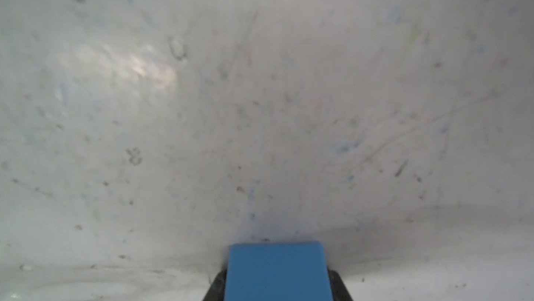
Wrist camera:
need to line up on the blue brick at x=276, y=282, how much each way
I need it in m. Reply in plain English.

Adjust 0.001 m to the left and 0.019 m up.

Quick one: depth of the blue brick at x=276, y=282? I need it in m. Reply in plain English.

0.076 m.

